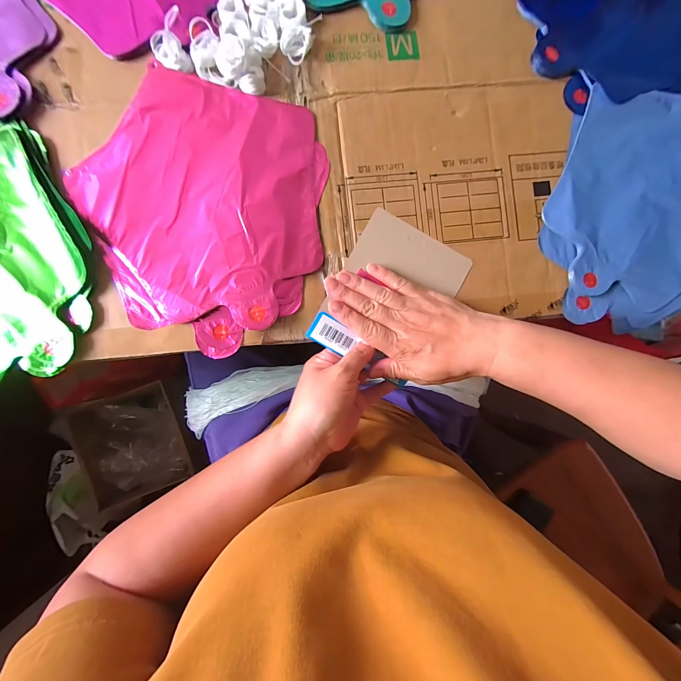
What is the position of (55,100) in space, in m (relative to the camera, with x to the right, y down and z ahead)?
(-0.285, -0.240, 0.293)

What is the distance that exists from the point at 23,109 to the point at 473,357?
486mm

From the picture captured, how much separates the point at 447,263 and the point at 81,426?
0.93 meters

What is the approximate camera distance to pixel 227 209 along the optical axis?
285mm

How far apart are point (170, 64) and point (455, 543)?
472 millimetres

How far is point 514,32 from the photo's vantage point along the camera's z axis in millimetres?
315

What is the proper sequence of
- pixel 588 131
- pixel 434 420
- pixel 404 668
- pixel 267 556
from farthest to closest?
pixel 434 420, pixel 588 131, pixel 267 556, pixel 404 668

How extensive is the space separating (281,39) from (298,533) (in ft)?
1.42

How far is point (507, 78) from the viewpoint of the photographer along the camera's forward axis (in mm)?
310

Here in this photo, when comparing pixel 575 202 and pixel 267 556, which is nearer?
pixel 267 556

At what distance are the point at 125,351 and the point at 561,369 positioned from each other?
0.38 m

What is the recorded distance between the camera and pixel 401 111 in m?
0.30

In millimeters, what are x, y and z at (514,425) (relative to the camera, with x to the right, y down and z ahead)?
(509, 249, 858)

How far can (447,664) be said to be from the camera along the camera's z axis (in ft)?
0.42

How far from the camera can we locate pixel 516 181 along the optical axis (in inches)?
12.11

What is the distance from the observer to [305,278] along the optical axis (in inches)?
11.69

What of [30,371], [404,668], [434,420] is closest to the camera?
[404,668]

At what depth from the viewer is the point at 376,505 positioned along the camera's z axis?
19.3cm

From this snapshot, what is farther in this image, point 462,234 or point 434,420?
point 434,420

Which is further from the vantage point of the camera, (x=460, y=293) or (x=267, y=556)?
(x=460, y=293)

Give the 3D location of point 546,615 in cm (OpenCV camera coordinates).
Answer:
(9.9, 13.1, 14.0)

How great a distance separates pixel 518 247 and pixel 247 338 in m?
0.29

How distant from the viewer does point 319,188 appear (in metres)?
0.30
